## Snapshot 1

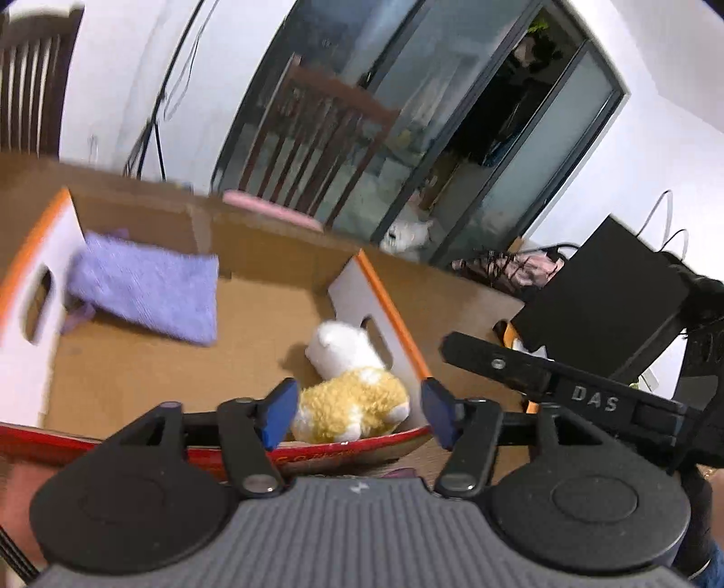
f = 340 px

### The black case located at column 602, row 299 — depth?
19.2 inches

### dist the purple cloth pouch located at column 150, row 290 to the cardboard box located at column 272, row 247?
5.4 inches

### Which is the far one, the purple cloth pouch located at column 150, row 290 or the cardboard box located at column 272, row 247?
the cardboard box

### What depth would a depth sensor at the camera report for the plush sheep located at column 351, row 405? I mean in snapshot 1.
9.3 inches

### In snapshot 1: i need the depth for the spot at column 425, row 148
75.9 inches

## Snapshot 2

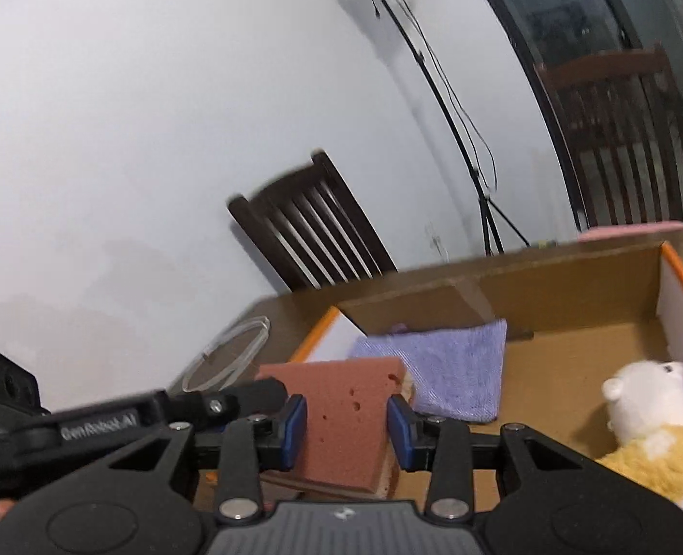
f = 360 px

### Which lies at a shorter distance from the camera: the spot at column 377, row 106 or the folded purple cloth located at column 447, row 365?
the folded purple cloth located at column 447, row 365

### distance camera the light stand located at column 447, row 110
53.3 inches

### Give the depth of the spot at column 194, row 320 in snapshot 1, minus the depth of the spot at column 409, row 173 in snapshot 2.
-48.0 inches

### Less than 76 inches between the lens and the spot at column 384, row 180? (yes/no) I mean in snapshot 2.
yes

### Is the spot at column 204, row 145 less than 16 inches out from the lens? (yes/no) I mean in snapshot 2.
no

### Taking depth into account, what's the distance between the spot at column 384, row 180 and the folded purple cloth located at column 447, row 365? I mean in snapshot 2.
44.5 inches

